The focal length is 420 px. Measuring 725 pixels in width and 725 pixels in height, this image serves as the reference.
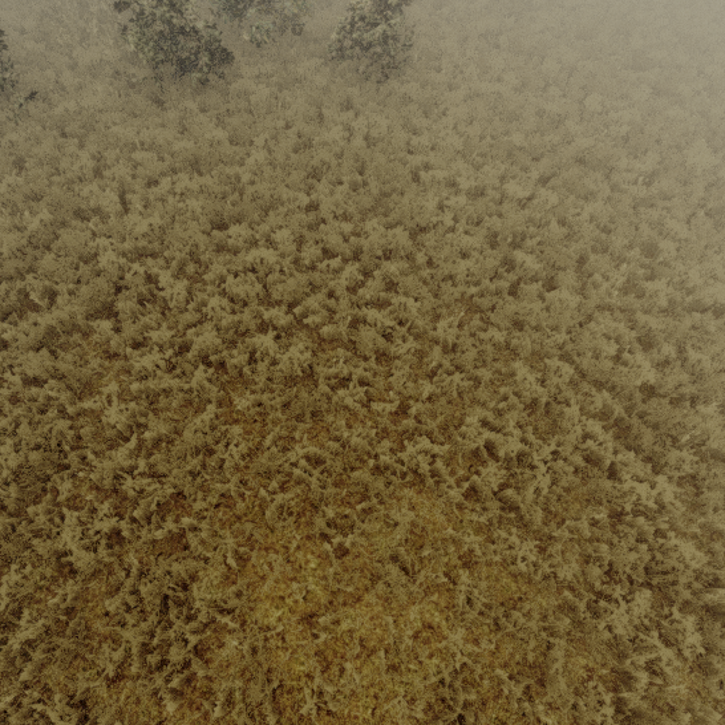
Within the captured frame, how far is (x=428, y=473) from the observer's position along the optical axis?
271 inches

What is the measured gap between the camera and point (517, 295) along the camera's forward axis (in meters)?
8.48

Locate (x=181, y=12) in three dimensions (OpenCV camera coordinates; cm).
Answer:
(-466, -897, 1031)

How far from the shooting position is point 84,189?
364 inches

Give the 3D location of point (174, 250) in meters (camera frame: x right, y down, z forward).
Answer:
(-4.07, -2.43, 8.85)

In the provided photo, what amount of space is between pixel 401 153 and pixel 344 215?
103 inches

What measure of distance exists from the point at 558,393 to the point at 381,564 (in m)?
4.47

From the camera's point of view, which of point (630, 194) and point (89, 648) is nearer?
point (89, 648)

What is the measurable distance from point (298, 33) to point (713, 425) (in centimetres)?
1502

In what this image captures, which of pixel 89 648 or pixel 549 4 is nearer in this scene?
pixel 89 648

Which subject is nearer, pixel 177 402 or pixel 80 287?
pixel 177 402

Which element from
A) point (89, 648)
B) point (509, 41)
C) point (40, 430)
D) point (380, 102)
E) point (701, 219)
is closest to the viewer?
point (89, 648)

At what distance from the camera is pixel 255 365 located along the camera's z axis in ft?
24.6

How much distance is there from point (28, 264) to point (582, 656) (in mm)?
11272

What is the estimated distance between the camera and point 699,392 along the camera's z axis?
8.05 m

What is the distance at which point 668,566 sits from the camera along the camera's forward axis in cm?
630

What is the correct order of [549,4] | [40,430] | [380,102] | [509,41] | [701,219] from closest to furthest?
[40,430], [701,219], [380,102], [509,41], [549,4]

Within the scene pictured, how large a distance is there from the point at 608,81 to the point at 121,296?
1607 cm

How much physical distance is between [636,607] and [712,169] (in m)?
11.7

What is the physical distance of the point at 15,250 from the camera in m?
8.46

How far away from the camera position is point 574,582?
634cm

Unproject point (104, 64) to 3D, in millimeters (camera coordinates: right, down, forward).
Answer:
(-8151, -9395, 12604)

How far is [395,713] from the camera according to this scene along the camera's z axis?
553 centimetres
